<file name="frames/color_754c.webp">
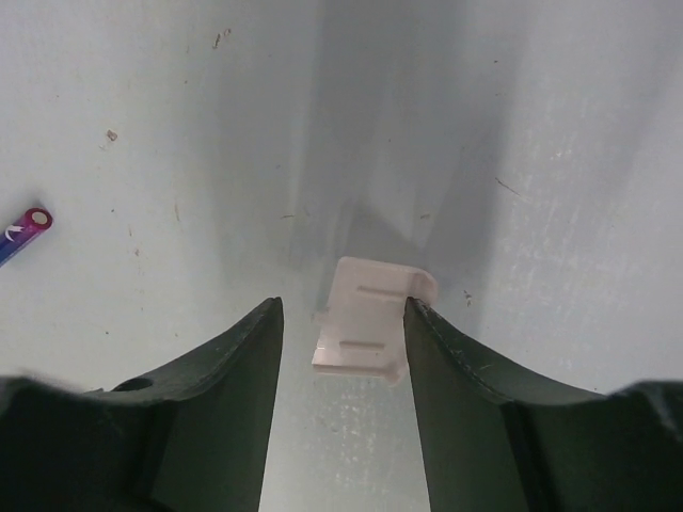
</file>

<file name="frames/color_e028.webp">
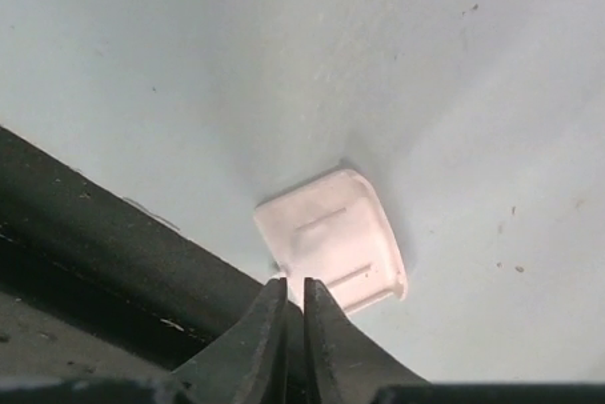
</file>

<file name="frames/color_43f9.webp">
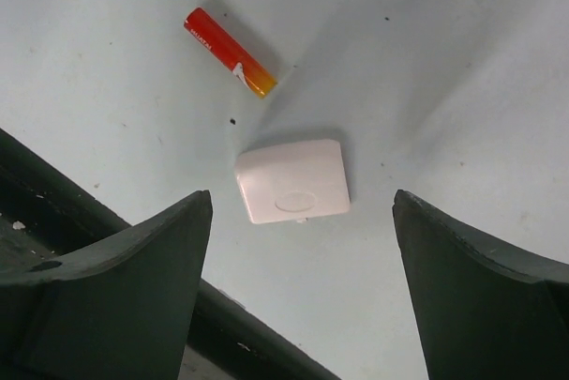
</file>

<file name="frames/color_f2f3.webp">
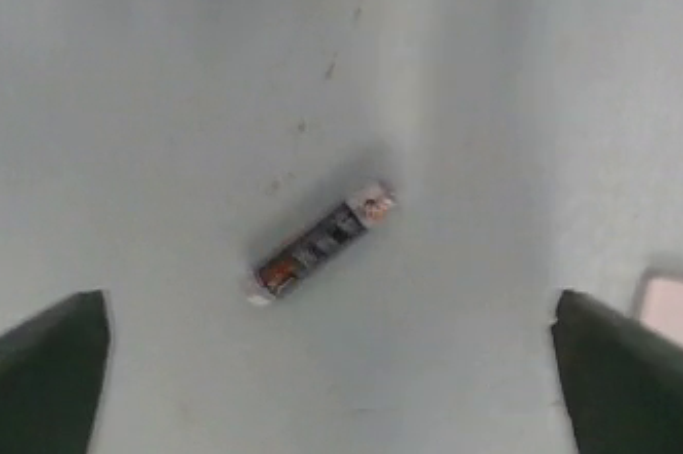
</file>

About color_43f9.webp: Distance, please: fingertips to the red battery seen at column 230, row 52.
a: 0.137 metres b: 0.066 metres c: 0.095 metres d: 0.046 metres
b
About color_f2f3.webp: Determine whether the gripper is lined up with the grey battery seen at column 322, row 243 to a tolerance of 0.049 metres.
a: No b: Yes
b
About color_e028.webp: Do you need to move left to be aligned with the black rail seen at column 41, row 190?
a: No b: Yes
b
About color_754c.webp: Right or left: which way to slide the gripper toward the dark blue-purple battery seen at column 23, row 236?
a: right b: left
b
